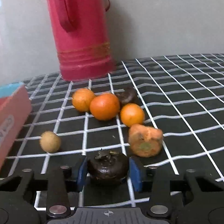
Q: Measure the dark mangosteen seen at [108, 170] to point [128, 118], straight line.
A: Somewhere around 9.6 centimeters.
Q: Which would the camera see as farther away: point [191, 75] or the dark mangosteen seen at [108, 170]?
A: Looks like point [191, 75].
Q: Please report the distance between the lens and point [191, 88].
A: The camera is 30.4 centimeters from point [191, 88].
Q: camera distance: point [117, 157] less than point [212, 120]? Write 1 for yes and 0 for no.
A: 1
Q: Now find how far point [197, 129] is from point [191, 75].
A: 20.7 centimeters
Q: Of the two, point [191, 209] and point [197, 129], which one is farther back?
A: The more distant is point [197, 129].
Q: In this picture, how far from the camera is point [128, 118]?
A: The depth is 21.0 centimeters.
